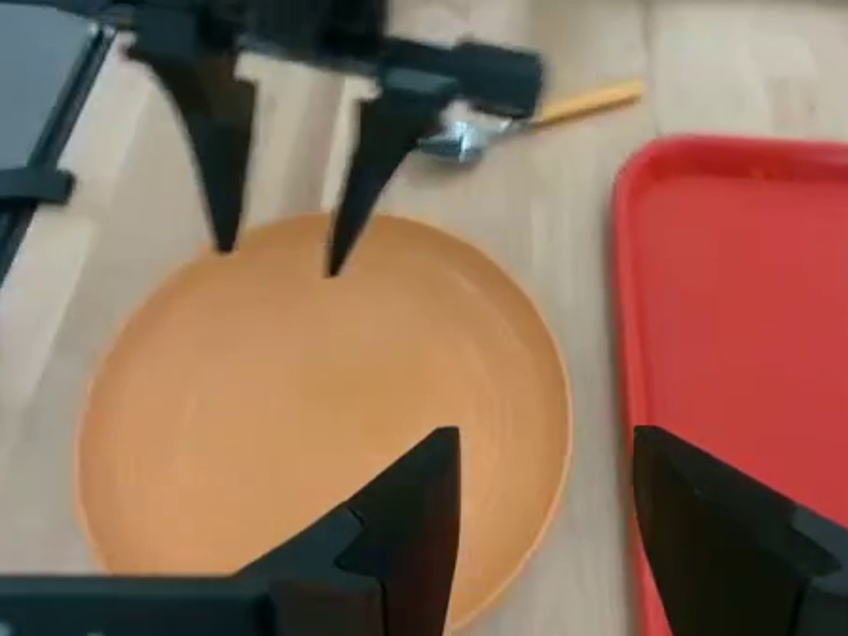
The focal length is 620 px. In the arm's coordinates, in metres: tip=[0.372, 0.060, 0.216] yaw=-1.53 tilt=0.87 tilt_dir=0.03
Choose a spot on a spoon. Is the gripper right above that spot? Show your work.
Spoon: pixel (587, 103)
Going straight down, the gripper lands at: (505, 591)
Error right in the picture ≈ 0.066 m
Error up in the picture ≈ 0.331 m
Picture right, in the arm's axes = (cos(yaw), sin(yaw)) = (cos(-1.53), sin(-1.53)) = (0.041, -0.999)
Picture up, in the arm's axes = (-sin(yaw), cos(yaw)) = (0.999, 0.041)
Move = error right × picture right + error up × picture up = 0.066 × (0.041, -0.999) + 0.331 × (0.999, 0.041) = (0.333, -0.052) m
Goal = tip + move = (0.372, 0.060) + (0.333, -0.052) = (0.705, 0.008) m
Distance to move = √(0.333² + (-0.052)²) = 0.337 m
Lined up (within 0.02 m)? 0.337 ≥ 0.02, so no
